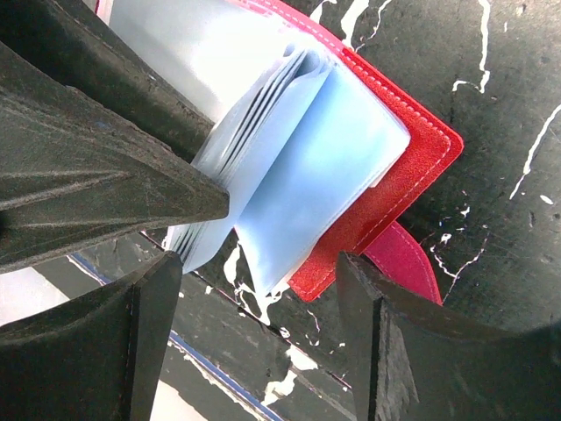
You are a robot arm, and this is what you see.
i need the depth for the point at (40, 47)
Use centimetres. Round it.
11 centimetres.
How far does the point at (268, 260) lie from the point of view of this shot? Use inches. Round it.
6 inches.
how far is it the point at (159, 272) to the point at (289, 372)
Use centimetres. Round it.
14 centimetres.
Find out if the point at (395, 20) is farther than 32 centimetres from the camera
No.
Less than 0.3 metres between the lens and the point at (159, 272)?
Yes.
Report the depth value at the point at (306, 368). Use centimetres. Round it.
22 centimetres.
